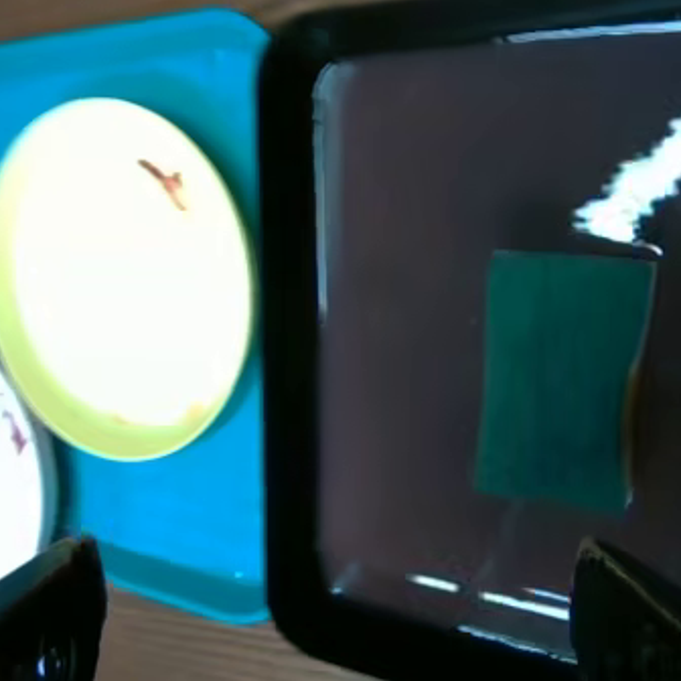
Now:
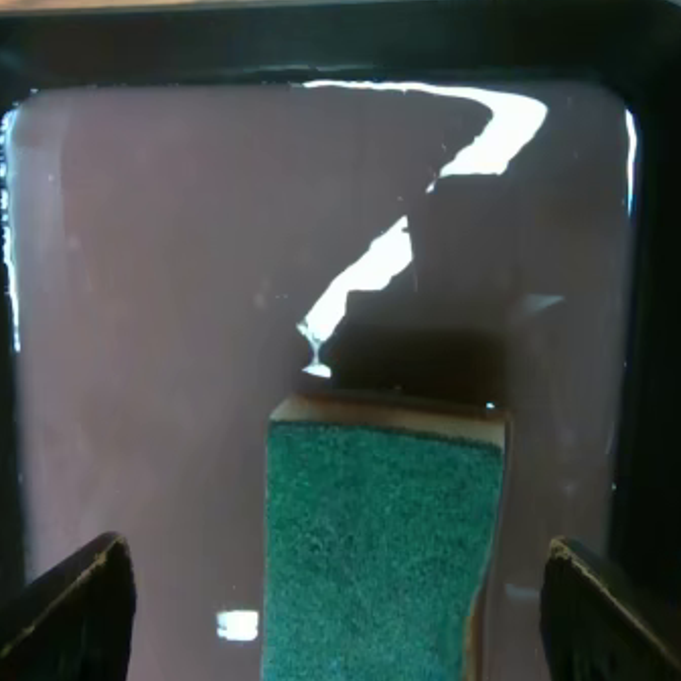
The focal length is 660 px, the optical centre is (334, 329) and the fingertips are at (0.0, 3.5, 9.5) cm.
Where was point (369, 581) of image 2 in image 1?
[555, 361]
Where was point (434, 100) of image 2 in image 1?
[615, 40]
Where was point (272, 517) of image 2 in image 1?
[490, 319]
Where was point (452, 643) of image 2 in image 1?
[613, 403]
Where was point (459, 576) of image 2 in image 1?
[618, 356]
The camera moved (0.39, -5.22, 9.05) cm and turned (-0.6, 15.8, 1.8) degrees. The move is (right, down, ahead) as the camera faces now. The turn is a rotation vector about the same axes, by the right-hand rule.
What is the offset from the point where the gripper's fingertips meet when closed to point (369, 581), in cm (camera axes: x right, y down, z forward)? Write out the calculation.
In image 1: (555, 361)
Lens distortion: small
Without the rotation = (555, 361) rotated by (0.6, -15.8, -1.8) degrees = (366, 349)
Disparity in y = 349 - 581 = -232 px
Pixels from centre = 349 - 329 = 20 px
Depth = (focal length * move down - pixels from centre * move ahead) / disparity = (660 * (-5.22) - 20 * 9.05) / (-232) = (-3445.2 - 181) / (-232) = -3626.2 / (-232) = 15.6 cm
Right of the camera = (x - centre x) * depth / focal length = (369 - 334) * 15.6 / 660 = 0.8 cm
Down from the camera = (y - centre y) * depth / focal length = (581 - 329) * 15.6 / 660 = 6.0 cm
Offset = (right, down, depth) - fingertips = (0.8, 6.0, 15.6) - (0.0, 3.5, 9.5) = (0.8, 2.5, 6.1) cm
If I closed now, would that point be between the fingertips? no
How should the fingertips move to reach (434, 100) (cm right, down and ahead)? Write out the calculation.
In image 1: (615, 40)
Lens distortion: small
Without the rotation = (615, 40) rotated by (0.6, -15.8, -1.8) degrees = (410, 47)
Disparity in y = 47 - 100 = -53 px
Pixels from centre = 47 - 329 = -282 px
Depth = (focal length * move down - pixels from centre * move ahead) / disparity = (660 * (-5.22) - (-282) * 9.05) / (-53) = (-3445.2 - (-2552.1)) / (-53) = -893.1 / (-53) = 16.9 cm
Right of the camera = (x - centre x) * depth / focal length = (434 - 334) * 16.9 / 660 = 2.6 cm
Down from the camera = (y - centre y) * depth / focal length = (100 - 329) * 16.9 / 660 = -5.9 cm
Offset = (right, down, depth) - fingertips = (2.6, -5.9, 16.9) - (0.0, 3.5, 9.5) = (2.6, -9.4, 7.4) cm
If I closed now, would that point be between the fingertips? no
